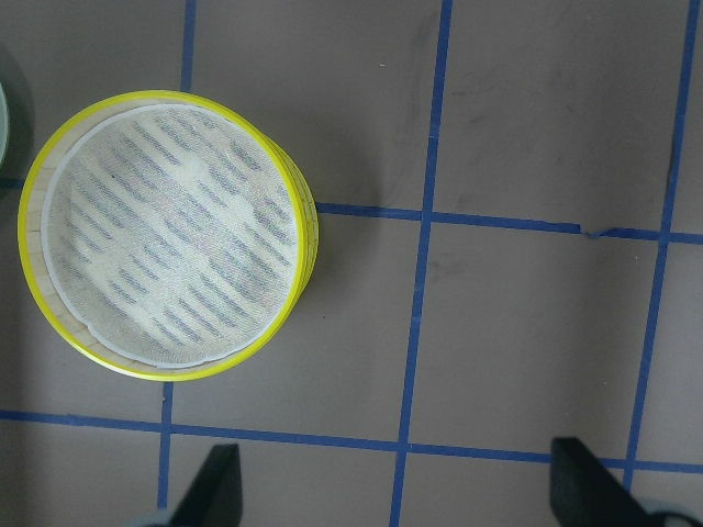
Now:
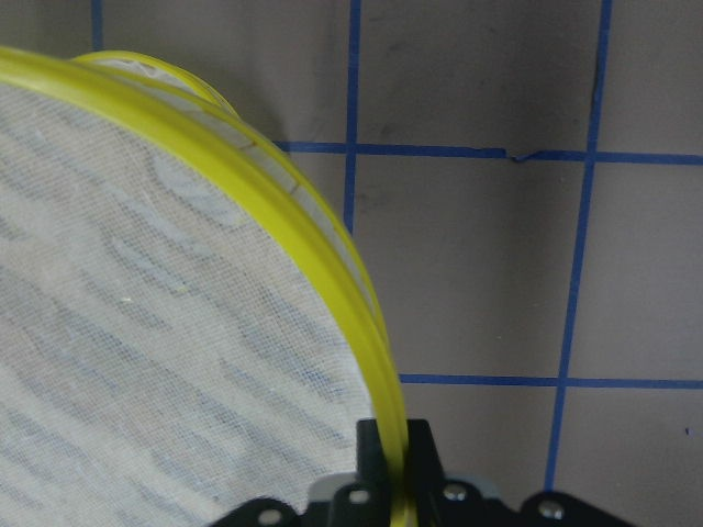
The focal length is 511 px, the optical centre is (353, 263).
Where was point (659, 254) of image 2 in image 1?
out of view
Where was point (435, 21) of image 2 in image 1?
[516, 98]
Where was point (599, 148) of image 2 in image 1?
[673, 229]
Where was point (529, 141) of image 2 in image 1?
[604, 217]
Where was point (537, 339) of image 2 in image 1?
[605, 418]
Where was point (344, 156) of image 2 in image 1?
[419, 223]
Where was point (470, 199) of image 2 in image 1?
[543, 272]
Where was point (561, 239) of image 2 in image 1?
[633, 317]
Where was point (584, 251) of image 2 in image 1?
[656, 330]
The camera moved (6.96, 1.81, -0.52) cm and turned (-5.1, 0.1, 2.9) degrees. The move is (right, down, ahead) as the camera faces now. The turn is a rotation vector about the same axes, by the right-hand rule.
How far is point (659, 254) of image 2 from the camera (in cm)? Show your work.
In image 1: out of view, so can't triangulate
Estimated depth ≈ 52.4 cm
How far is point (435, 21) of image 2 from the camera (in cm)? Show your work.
In image 1: (516, 98)
Lens distortion: small
With the camera's turn undone = (516, 98) rotated by (5.1, -0.1, -2.9) degrees = (511, 38)
Shift in x = 511 - 435 = 76 px
Pixels from centre = 511 - 353 = 158 px
Depth = (focal length × move right - pixels from centre × move ahead) / shift = (511 × 6.96 - 158 × (-0.52)) / 76 = (3556.56 - (-82.16)) / 76 = 3638.72 / 76 = 47.9 cm
